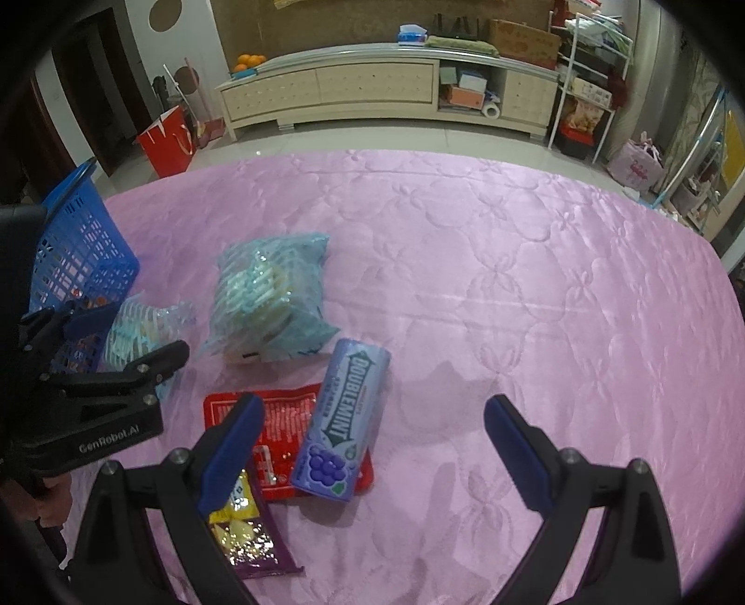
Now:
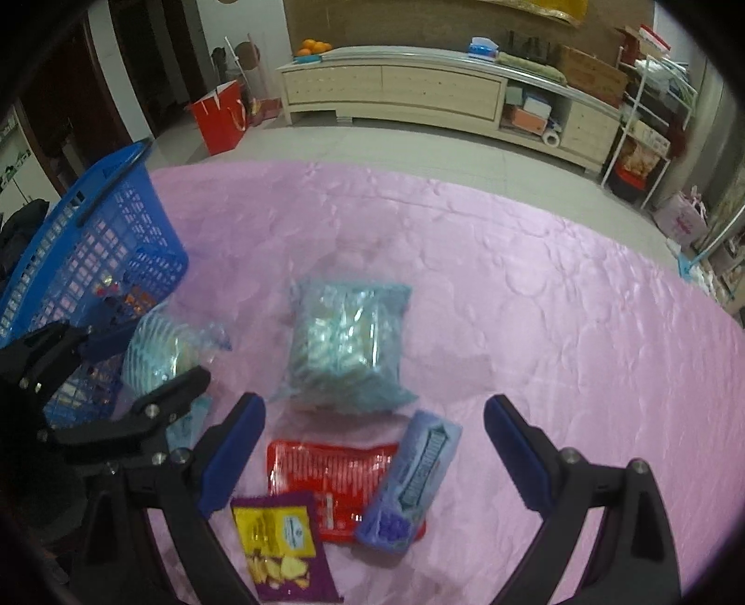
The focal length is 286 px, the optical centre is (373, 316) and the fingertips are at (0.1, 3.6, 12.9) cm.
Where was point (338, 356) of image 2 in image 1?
[251, 298]
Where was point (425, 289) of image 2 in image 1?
[344, 238]
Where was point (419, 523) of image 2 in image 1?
[357, 461]
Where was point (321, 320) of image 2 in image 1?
[238, 273]
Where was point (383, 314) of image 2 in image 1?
[294, 256]
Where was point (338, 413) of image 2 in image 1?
[267, 362]
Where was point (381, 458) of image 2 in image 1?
[311, 398]
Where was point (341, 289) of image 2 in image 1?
[256, 244]
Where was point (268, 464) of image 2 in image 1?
[205, 422]
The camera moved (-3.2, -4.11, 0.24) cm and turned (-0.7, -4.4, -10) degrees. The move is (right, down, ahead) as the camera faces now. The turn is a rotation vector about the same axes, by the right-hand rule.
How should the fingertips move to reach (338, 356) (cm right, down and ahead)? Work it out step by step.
Same point in image 1: (251, 298)
Lens distortion: small
Without the rotation = (251, 298) rotated by (0.7, 4.4, 10) degrees = (281, 277)
Disparity in y = 277 - 356 = -79 px
Pixels from centre = 277 - 316 = -39 px
Depth = (focal length × move down - pixels from centre × move ahead) / disparity = (286 × (-4.11) - (-39) × 0.24) / (-79) = (-1175.46 - (-9.36)) / (-79) = -1166.1 / (-79) = 14.8 cm
Right of the camera = (x - centre x) × depth / focal length = (338 - 373) × 14.8 / 286 = -1.8 cm
Down from the camera = (y - centre y) × depth / focal length = (356 - 316) × 14.8 / 286 = 2.1 cm
Offset = (right, down, depth) - fingertips = (-1.8, 2.1, 14.8) - (0.1, 3.6, 12.9) = (-1.9, -1.5, 1.9) cm
Between the fingers? no
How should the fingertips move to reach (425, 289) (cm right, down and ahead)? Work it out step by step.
Same point in image 1: (344, 238)
Lens distortion: small
Without the rotation = (344, 238) rotated by (0.7, 4.4, 10) degrees = (380, 233)
Disparity in y = 233 - 289 = -56 px
Pixels from centre = 233 - 316 = -83 px
Depth = (focal length × move down - pixels from centre × move ahead) / disparity = (286 × (-4.11) - (-83) × 0.24) / (-56) = (-1175.46 - (-19.92)) / (-56) = -1155.54 / (-56) = 20.6 cm
Right of the camera = (x - centre x) × depth / focal length = (425 - 373) × 20.6 / 286 = 3.7 cm
Down from the camera = (y - centre y) × depth / focal length = (289 - 316) × 20.6 / 286 = -1.9 cm
Offset = (right, down, depth) - fingertips = (3.7, -1.9, 20.6) - (0.1, 3.6, 12.9) = (3.6, -5.5, 7.7) cm
Between the fingers? no
